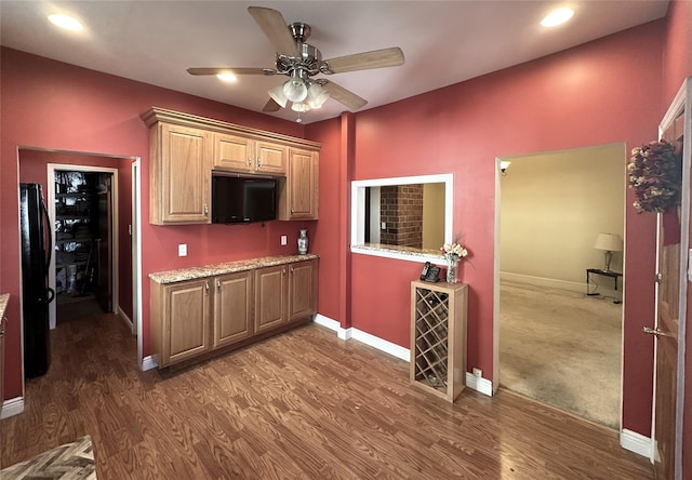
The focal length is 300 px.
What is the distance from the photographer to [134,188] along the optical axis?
11.8 feet

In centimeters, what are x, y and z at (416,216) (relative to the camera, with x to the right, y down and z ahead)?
(116, -38, 499)

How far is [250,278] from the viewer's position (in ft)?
11.3

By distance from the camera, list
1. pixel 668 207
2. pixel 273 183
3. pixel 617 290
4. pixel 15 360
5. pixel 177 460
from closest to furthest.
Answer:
pixel 668 207, pixel 177 460, pixel 15 360, pixel 273 183, pixel 617 290

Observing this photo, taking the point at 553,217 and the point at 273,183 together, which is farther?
the point at 553,217

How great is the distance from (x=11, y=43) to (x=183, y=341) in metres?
2.65

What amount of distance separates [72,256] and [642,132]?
761cm

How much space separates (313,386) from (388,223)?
8.54 feet

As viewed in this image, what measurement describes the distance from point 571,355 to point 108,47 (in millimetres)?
5174

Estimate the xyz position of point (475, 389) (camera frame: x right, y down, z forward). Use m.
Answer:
(1.17, 1.36, 2.76)

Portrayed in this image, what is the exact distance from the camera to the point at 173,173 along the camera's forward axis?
2.86 metres

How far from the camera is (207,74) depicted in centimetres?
186

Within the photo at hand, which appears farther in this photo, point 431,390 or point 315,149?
point 315,149

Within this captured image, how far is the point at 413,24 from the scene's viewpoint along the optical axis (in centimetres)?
197

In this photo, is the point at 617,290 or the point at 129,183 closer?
the point at 129,183

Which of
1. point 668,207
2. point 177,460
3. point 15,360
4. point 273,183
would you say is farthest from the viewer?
point 273,183

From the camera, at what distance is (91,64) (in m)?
2.53

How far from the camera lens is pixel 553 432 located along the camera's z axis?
2207mm

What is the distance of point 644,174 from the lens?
145 cm

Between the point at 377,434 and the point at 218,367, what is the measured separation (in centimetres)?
177

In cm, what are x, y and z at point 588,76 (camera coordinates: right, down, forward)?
(171, -116, 215)

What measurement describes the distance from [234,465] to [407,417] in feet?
4.13

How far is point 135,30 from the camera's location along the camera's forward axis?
2.07 m
